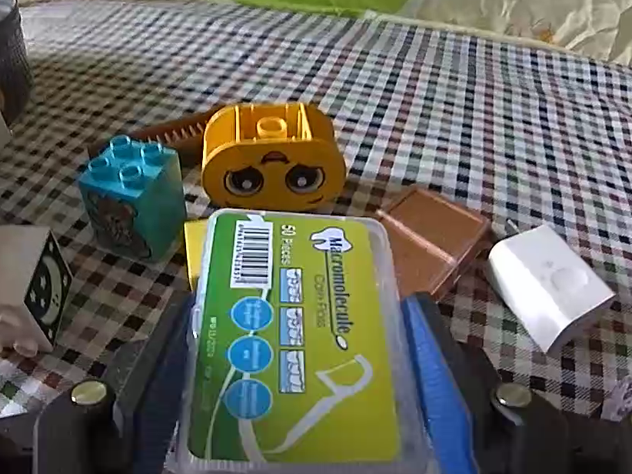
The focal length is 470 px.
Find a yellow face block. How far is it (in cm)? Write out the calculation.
Position in the image: (271, 166)
Opposite edges: (203, 157), (342, 157)
Apparent span = 342 − 203 = 139 px
Physical span ≈ 5.8 cm
Depth = focal length × physical span ÷ apparent span = 470 × 5.8 ÷ 139 = 19.6 cm
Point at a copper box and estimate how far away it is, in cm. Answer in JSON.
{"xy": [436, 239], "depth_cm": 18.4}
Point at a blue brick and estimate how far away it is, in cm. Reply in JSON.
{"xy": [132, 201], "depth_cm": 16.9}
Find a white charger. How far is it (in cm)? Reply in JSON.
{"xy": [551, 285], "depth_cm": 15.9}
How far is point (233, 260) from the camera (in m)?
0.12
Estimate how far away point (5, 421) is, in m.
0.07
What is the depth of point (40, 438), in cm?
5.9
